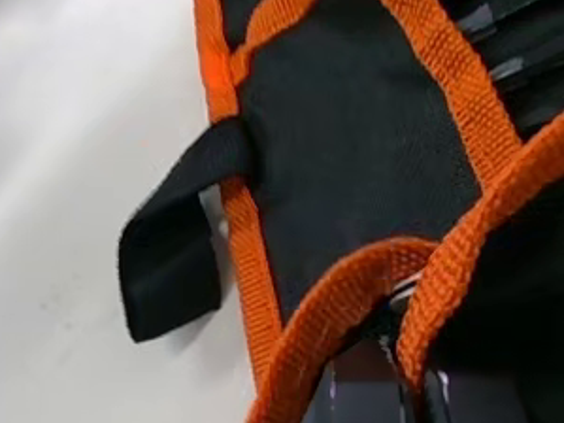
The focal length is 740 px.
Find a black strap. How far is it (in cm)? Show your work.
Position in the image: (168, 261)
Opposite edges: (154, 337), (205, 130)
Apparent span = sqrt((205 - 154)^2 + (337 - 130)^2) = 213 px
Real span ≈ 5.0 cm
Distance = focal length * real span / apparent span = 740 * 5.0 / 213 = 17.4 cm
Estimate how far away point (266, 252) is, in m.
0.159
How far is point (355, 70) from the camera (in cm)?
15.7
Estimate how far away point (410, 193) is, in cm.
14.0
